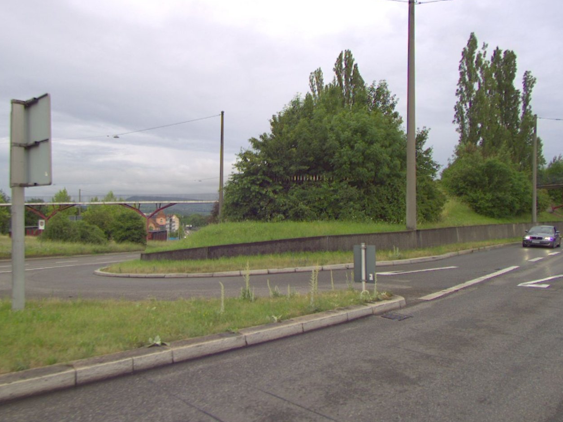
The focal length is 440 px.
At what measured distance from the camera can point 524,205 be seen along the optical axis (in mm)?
49157

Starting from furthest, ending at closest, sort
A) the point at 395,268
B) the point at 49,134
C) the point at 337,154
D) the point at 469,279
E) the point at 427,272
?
1. the point at 337,154
2. the point at 395,268
3. the point at 427,272
4. the point at 469,279
5. the point at 49,134

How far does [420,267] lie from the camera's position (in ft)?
54.2

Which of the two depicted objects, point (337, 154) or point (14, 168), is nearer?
point (14, 168)

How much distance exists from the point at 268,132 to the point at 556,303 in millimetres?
25325

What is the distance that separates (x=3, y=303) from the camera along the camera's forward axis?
826 centimetres

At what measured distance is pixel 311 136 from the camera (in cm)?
2749

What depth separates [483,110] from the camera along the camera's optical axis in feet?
201

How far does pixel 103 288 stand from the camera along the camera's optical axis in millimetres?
12590

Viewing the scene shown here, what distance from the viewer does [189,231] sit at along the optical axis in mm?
24772

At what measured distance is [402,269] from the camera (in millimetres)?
15625

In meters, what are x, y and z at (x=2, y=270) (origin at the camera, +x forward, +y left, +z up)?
(22.36, 15.12, -3.12)

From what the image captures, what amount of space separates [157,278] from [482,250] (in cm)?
1795

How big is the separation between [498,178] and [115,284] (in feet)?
116

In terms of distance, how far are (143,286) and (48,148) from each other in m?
6.37

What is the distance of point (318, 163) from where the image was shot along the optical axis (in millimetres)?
30593

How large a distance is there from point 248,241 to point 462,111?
5242cm

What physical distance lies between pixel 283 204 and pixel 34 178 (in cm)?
2013

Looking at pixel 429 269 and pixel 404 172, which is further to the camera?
pixel 404 172

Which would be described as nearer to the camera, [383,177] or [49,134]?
[49,134]

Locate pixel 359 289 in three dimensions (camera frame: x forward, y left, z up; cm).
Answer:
(968, -161, -159)

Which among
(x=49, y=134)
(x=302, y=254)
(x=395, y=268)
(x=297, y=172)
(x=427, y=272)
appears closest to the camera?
(x=49, y=134)

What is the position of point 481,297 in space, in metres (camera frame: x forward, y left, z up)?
(10.10, -4.18, -1.78)
